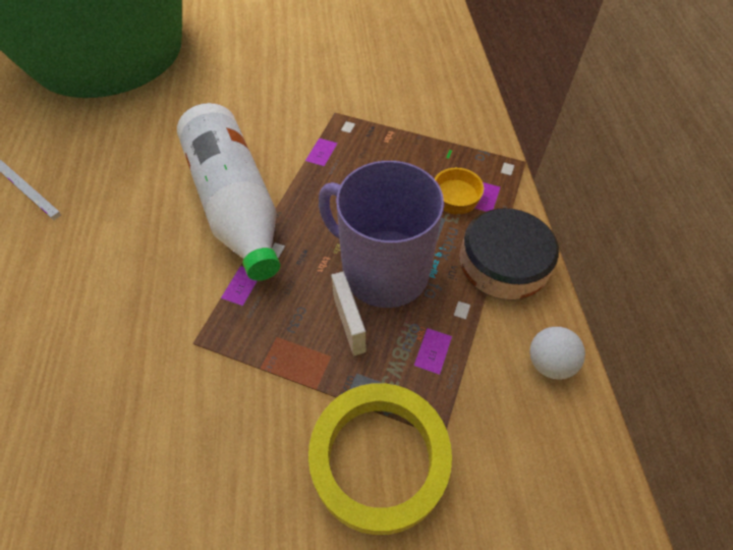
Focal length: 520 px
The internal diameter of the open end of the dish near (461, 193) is 4.7 cm.
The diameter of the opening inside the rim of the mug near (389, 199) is 8.1 cm.
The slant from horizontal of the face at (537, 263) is 0 degrees.
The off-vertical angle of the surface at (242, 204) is 65 degrees.
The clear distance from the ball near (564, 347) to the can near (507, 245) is 4.0 cm.
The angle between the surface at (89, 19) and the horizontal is 84 degrees.
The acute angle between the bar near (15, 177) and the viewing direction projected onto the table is 50 degrees.
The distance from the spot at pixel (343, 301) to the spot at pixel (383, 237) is 10.2 cm.
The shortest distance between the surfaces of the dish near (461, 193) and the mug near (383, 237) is 5.0 cm.
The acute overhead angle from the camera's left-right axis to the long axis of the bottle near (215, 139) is 66 degrees.
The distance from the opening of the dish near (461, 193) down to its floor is 1.4 cm.
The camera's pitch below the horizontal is 57 degrees.
